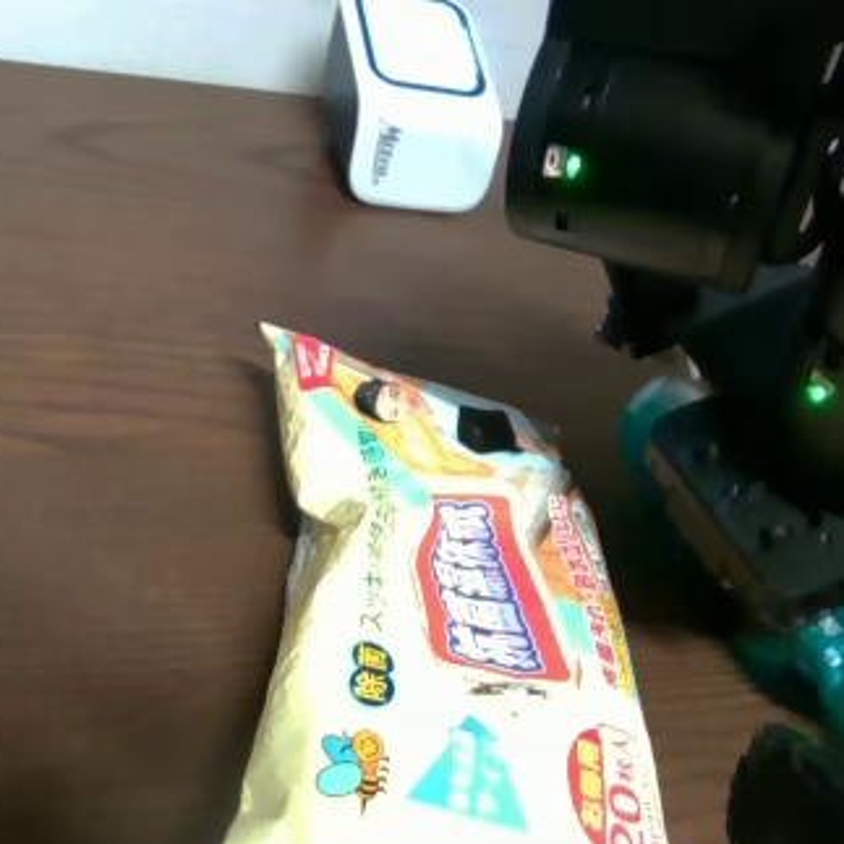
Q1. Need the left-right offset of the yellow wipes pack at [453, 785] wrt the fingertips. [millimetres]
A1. right: 31 mm

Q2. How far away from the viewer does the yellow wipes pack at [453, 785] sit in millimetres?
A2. 194 mm

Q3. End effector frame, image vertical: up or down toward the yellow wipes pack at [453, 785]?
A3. down

